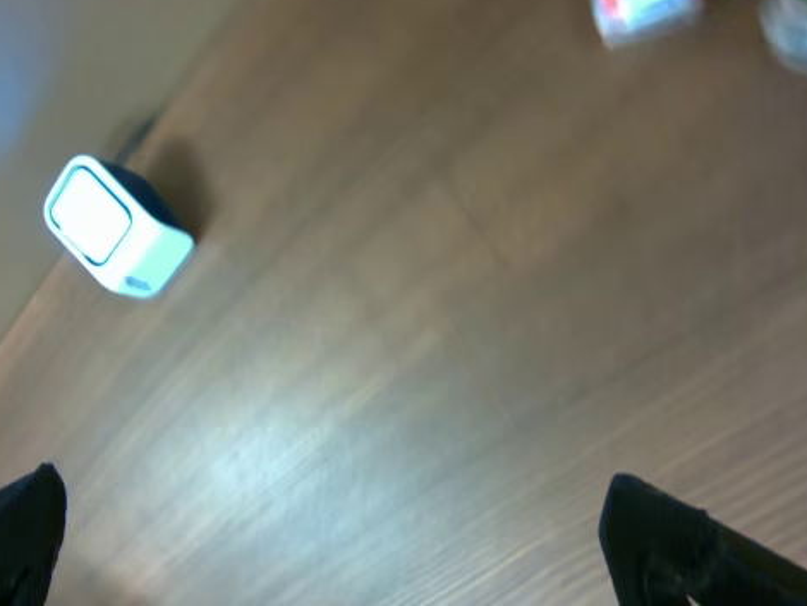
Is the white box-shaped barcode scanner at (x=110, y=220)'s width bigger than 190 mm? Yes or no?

No.

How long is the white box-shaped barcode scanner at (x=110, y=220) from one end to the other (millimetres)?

141 mm.

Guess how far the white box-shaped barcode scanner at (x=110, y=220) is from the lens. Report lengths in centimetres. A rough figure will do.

53 cm.

